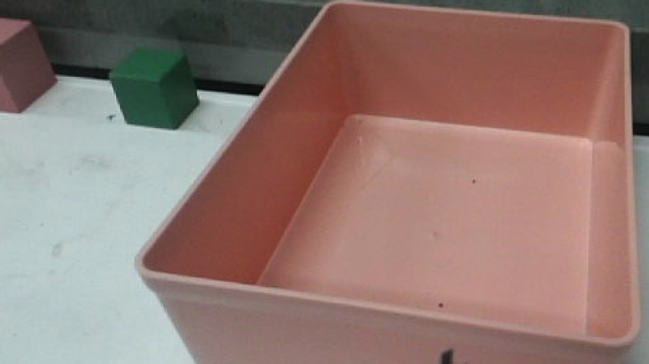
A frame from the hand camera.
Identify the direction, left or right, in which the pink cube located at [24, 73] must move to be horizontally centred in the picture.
right
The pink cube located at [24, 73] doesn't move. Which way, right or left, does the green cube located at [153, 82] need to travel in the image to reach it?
left
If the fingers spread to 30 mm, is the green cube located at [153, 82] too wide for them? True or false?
true
